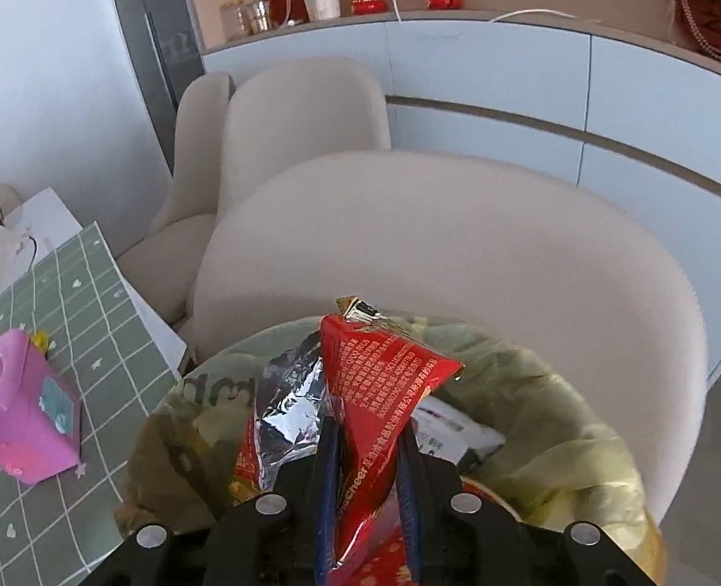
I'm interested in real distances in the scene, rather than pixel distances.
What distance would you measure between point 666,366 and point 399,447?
0.160m

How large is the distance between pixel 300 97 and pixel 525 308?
0.698 m

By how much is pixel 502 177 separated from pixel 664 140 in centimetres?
50.6

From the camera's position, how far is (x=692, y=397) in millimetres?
151

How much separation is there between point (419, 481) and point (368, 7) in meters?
1.171

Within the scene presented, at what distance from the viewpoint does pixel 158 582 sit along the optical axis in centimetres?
4.8

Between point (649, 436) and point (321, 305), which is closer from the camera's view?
point (649, 436)

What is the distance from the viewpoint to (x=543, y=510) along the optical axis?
14.1 centimetres

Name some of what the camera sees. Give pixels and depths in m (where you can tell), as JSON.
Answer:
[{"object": "red snack wrapper", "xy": [383, 374], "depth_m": 0.115}, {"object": "pink box", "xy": [14, 412]}, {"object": "white cabinet", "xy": [679, 114]}]

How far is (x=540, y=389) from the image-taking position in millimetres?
185

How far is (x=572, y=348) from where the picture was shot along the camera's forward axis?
187mm

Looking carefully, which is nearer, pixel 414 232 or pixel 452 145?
pixel 414 232

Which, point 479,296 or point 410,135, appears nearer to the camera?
point 479,296

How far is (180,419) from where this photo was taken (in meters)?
0.171

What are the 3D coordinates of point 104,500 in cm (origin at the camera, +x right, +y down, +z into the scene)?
(-17.3, 13.3, 19.2)

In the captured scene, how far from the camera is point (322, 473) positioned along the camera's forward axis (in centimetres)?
8.6

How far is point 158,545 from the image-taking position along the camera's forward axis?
57 mm

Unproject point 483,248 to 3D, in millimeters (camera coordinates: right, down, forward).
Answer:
(68, -25, 209)
